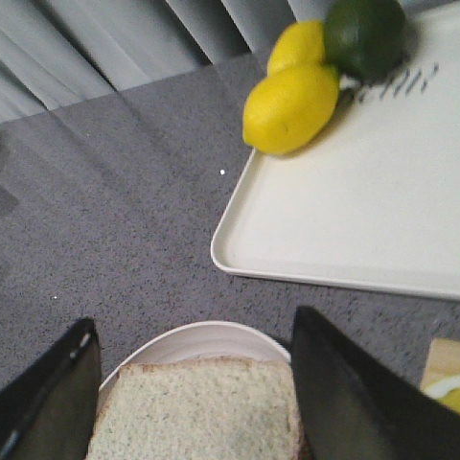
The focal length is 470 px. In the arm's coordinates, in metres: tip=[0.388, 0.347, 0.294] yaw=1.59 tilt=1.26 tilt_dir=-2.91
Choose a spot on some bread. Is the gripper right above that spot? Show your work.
Bread: at (213, 407)
Going straight down, the gripper lands: below the image
Offset right in the image ~ -0.079 m
Offset up in the image ~ 0.061 m
Image right, in the arm's axes = (cos(yaw), sin(yaw)) = (cos(1.59), sin(1.59)) = (-0.019, 1.000)
Image up, in the arm's axes = (-sin(yaw), cos(yaw)) = (-1.000, -0.019)
Move = offset right * image right + offset up * image up = -0.079 * (-0.019, 1.000) + 0.061 * (-1.000, -0.019) = (-0.059, -0.080) m
Target = tip + move = (0.388, 0.347) + (-0.059, -0.080) = (0.329, 0.267) m
Distance to move = sqrt((-0.059)**2 + (-0.080)**2) = 0.099 m
Lined up (within 0.02 m)? 0.099 >= 0.02, so no
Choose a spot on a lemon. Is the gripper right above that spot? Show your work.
Lemon: at (291, 103)
Going straight down, the gripper lands: below the image
Offset right in the image ~ 0.016 m
Offset up in the image ~ 0.285 m
Image right, in the arm's axes = (cos(yaw), sin(yaw)) = (cos(1.59), sin(1.59)) = (-0.019, 1.000)
Image up, in the arm's axes = (-sin(yaw), cos(yaw)) = (-1.000, -0.019)
Move = offset right * image right + offset up * image up = 0.016 * (-0.019, 1.000) + 0.285 * (-1.000, -0.019) = (-0.285, 0.011) m
Target = tip + move = (0.388, 0.347) + (-0.285, 0.011) = (0.103, 0.358) m
Distance to move = sqrt((-0.285)**2 + 0.011**2) = 0.285 m
Lined up (within 0.02 m)? 0.285 >= 0.02, so no
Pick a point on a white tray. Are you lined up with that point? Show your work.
White tray: at (387, 205)
Going straight down, the gripper lands: below the image
Offset right in the image ~ 0.047 m
Offset up in the image ~ 0.188 m
Image right, in the arm's axes = (cos(yaw), sin(yaw)) = (cos(1.59), sin(1.59)) = (-0.019, 1.000)
Image up, in the arm's axes = (-sin(yaw), cos(yaw)) = (-1.000, -0.019)
Move = offset right * image right + offset up * image up = 0.047 * (-0.019, 1.000) + 0.188 * (-1.000, -0.019) = (-0.189, 0.043) m
Target = tip + move = (0.388, 0.347) + (-0.189, 0.043) = (0.199, 0.390) m
Distance to move = sqrt((-0.189)**2 + 0.043**2) = 0.194 m
Lined up (within 0.02 m)? 0.194 >= 0.02, so no
